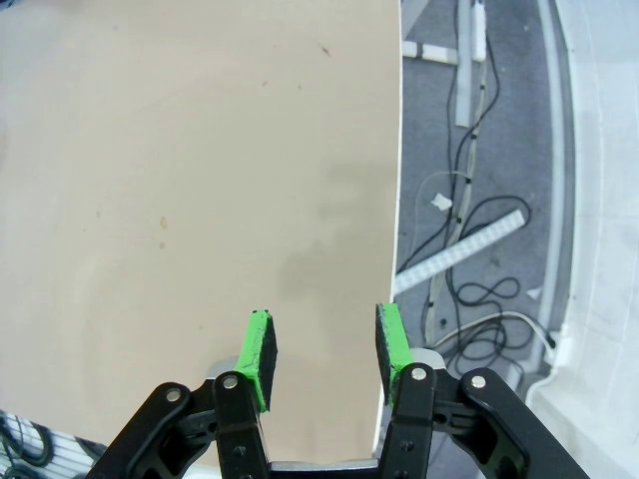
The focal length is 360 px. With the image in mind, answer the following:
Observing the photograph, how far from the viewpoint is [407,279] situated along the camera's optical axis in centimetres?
127.8

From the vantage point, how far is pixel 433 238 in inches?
49.76

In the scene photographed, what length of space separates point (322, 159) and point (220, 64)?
0.14m

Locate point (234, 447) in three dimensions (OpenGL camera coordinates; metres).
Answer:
(-0.022, -0.051, -0.080)

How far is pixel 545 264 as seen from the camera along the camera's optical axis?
50.65 inches

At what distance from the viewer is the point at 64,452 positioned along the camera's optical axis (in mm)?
399

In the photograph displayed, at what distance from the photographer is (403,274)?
1.27 metres

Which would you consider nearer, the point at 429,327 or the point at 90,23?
the point at 90,23

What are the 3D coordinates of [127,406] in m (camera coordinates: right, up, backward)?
(-0.223, -0.185, -0.349)

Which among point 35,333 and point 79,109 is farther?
point 35,333

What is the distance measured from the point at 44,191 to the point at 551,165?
5.159 feet

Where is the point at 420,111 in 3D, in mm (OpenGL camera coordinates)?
(363, 490, -1211)

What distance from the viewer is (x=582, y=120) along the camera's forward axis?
1094mm

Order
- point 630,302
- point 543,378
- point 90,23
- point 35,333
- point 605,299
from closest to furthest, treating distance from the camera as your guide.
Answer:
point 90,23 < point 35,333 < point 630,302 < point 605,299 < point 543,378

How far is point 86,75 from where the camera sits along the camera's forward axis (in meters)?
0.30

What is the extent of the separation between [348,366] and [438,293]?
1026mm

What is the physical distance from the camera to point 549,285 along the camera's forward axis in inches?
50.68

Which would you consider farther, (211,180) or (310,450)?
(310,450)

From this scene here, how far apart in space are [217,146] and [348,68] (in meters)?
0.14

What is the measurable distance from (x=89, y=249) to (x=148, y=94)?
0.563ft

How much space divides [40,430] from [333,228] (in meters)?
0.55

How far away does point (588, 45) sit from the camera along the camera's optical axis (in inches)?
38.16

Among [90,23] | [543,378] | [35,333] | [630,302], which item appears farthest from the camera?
[543,378]
